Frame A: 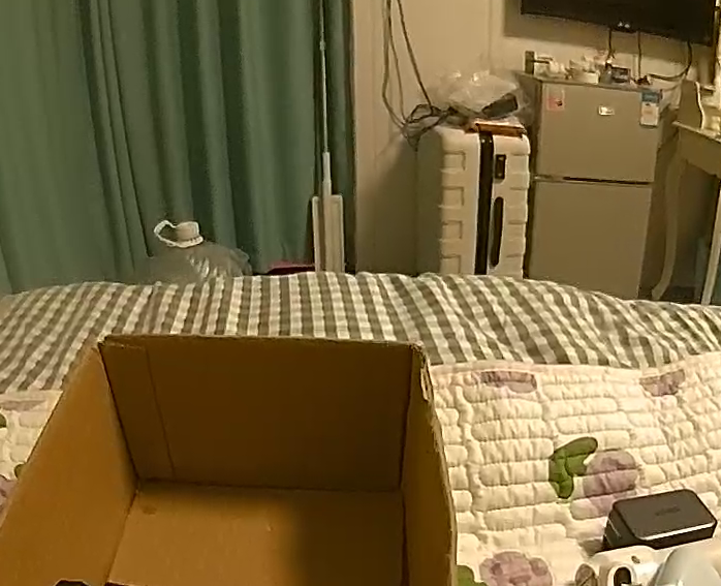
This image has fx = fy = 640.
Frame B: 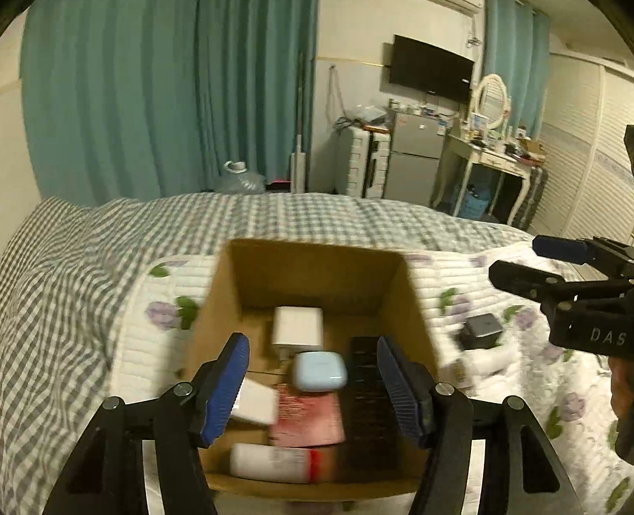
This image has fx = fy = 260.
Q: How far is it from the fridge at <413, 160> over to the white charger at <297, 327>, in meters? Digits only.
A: 1.8
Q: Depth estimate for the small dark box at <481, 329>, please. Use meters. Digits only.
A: 0.3
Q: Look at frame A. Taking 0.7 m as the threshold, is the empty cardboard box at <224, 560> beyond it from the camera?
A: no
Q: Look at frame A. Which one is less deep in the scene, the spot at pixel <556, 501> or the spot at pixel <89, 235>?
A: spot at pixel <556, 501>
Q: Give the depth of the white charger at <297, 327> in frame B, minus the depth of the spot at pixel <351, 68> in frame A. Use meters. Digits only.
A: -1.8
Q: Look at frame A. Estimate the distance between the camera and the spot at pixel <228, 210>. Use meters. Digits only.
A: 2.3
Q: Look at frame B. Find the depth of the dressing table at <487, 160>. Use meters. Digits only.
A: 1.6
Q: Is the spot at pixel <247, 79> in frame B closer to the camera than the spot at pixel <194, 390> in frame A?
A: no
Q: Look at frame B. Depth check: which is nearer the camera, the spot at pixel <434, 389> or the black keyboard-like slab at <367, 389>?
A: spot at pixel <434, 389>
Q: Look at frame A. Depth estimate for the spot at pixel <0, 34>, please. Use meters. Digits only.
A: 1.4
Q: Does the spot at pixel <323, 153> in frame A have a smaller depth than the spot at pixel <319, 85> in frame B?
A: no
